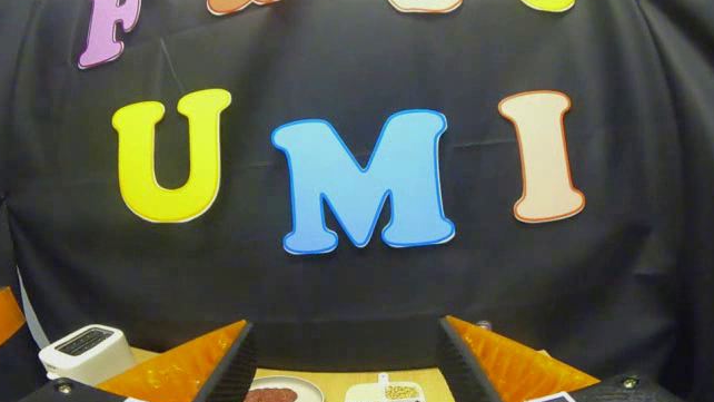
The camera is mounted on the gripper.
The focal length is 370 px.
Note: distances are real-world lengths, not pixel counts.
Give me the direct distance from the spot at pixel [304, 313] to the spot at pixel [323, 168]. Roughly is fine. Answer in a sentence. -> The distance of the spot at pixel [304, 313] from the spot at pixel [323, 168] is about 358 millimeters.
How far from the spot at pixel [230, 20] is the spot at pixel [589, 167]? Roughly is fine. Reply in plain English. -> Straight-line distance, the spot at pixel [589, 167] to the spot at pixel [230, 20]: 937 millimeters.
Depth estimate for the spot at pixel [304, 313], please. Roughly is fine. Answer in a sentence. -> The spot at pixel [304, 313] appears at a camera distance of 739 millimeters.
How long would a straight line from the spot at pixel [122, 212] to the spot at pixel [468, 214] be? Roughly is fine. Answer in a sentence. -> The segment joining the spot at pixel [122, 212] and the spot at pixel [468, 214] has a length of 789 millimeters.
